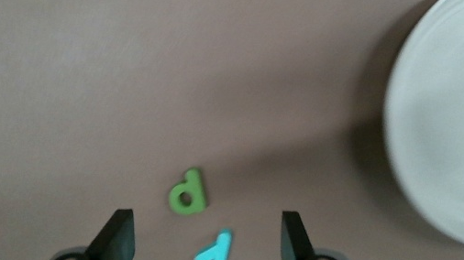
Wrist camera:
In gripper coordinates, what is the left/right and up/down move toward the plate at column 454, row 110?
Right by 169 mm, up by 41 mm.
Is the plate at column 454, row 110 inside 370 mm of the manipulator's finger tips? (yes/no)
Yes.
